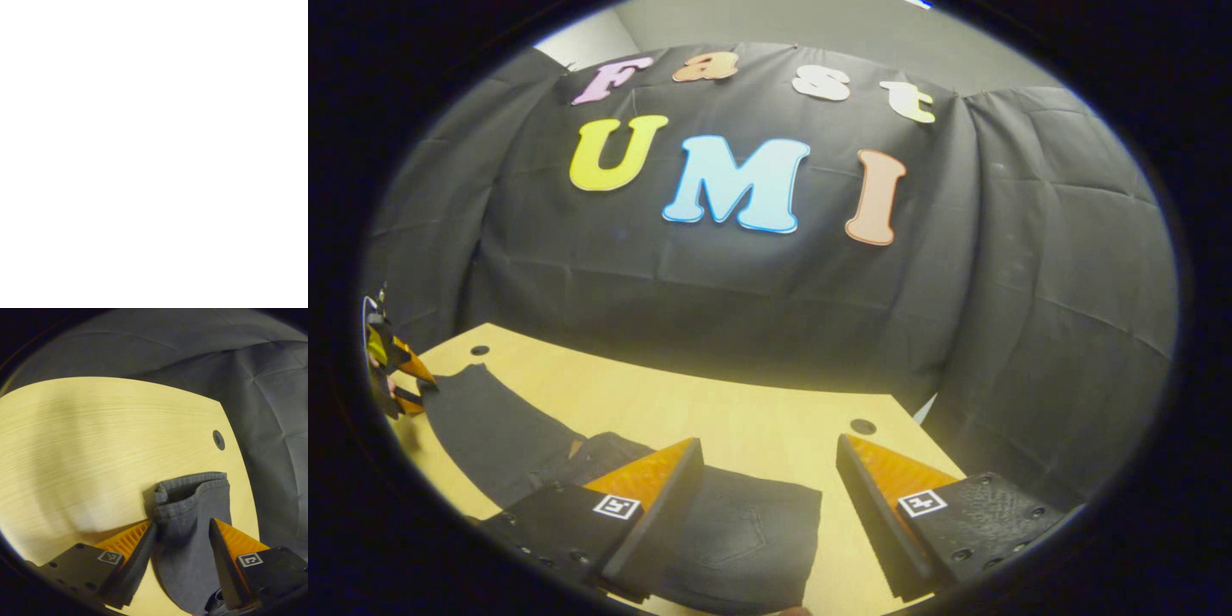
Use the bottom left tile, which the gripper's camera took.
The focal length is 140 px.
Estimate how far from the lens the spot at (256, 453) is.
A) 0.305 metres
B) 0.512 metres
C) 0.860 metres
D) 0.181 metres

B

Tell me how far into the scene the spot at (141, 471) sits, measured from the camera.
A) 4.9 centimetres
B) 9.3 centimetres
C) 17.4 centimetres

C

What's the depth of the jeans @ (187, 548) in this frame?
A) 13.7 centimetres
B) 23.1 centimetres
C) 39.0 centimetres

A

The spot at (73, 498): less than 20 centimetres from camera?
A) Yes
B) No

A

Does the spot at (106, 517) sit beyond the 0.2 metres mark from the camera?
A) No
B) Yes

A

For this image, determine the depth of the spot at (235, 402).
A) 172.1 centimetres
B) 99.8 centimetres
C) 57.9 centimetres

C

